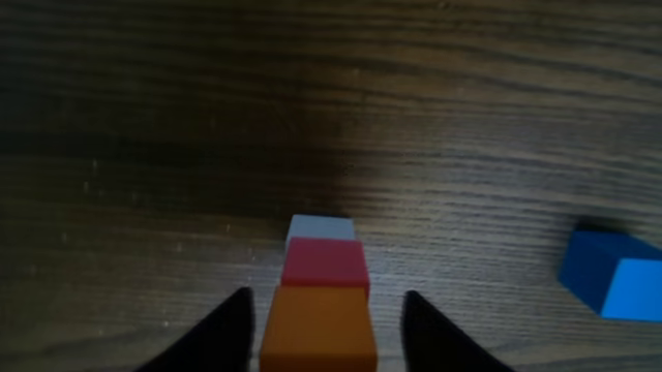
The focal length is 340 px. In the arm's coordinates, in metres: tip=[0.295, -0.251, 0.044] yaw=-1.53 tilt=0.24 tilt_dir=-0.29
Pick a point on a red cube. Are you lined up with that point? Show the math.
Red cube: at (325, 265)
Spot straight below the gripper: (322, 239)
Error right in the picture ≈ 0.000 m
Error up in the picture ≈ 0.011 m, after correcting for the viewing angle (in raw pixels, the point is below the landing spot)
Picture right, in the arm's axes = (cos(yaw), sin(yaw)) = (cos(-1.53), sin(-1.53)) = (0.041, -0.999)
Picture up, in the arm's axes = (-sin(yaw), cos(yaw)) = (0.999, 0.041)
Move = error right × picture right + error up × picture up = 0.000 × (0.041, -0.999) + 0.011 × (0.999, 0.041) = (0.011, 0.000) m
Goal = tip + move = (0.295, -0.251) + (0.011, 0.000) = (0.306, -0.251) m
Distance to move = √(0.011² + 0.000²) = 0.011 m
Lined up (within 0.02 m)? 0.011 < 0.02, so yes
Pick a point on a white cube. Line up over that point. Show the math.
White cube: at (320, 227)
Spot straight below the gripper: (322, 239)
Error right in the picture ≈ -0.001 m
Error up in the picture ≈ 0.009 m
Picture right, in the arm's axes = (cos(yaw), sin(yaw)) = (cos(-1.53), sin(-1.53)) = (0.041, -0.999)
Picture up, in the arm's axes = (-sin(yaw), cos(yaw)) = (0.999, 0.041)
Move = error right × picture right + error up × picture up = -0.001 × (0.041, -0.999) + 0.009 × (0.999, 0.041) = (0.009, 0.001) m
Goal = tip + move = (0.295, -0.251) + (0.009, 0.001) = (0.304, -0.250) m
Distance to move = √(0.009² + 0.001²) = 0.009 m
Lined up before the move (within 0.02 m)? 0.009 < 0.02, so yes
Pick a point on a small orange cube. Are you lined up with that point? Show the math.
Small orange cube: at (317, 330)
Spot straight below the gripper: (322, 239)
Error right in the picture ≈ -0.002 m
Error up in the picture ≈ 0.009 m, after correcting for the viewing angle (in raw pixels, the point is below the landing spot)
Picture right, in the arm's axes = (cos(yaw), sin(yaw)) = (cos(-1.53), sin(-1.53)) = (0.041, -0.999)
Picture up, in the arm's axes = (-sin(yaw), cos(yaw)) = (0.999, 0.041)
Move = error right × picture right + error up × picture up = -0.002 × (0.041, -0.999) + 0.009 × (0.999, 0.041) = (0.009, 0.002) m
Goal = tip + move = (0.295, -0.251) + (0.009, 0.002) = (0.304, -0.249) m
Distance to move = √(0.009² + 0.002²) = 0.009 m
Lined up (within 0.02 m)? 0.009 < 0.02, so yes
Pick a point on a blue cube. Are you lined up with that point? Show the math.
Blue cube: at (612, 274)
Spot straight below the gripper: (322, 239)
Error right in the picture ≈ 0.109 m
Error up in the picture ≈ -0.004 m
Picture right, in the arm's axes = (cos(yaw), sin(yaw)) = (cos(-1.53), sin(-1.53)) = (0.041, -0.999)
Picture up, in the arm's axes = (-sin(yaw), cos(yaw)) = (0.999, 0.041)
Move = error right × picture right + error up × picture up = 0.109 × (0.041, -0.999) + (-0.004) × (0.999, 0.041) = (0.000, -0.109) m
Goal = tip + move = (0.295, -0.251) + (0.000, -0.109) = (0.295, -0.360) m
Distance to move = √(0.000² + (-0.109)²) = 0.109 m
Lined up (within 0.02 m)? 0.109 ≥ 0.02, so no
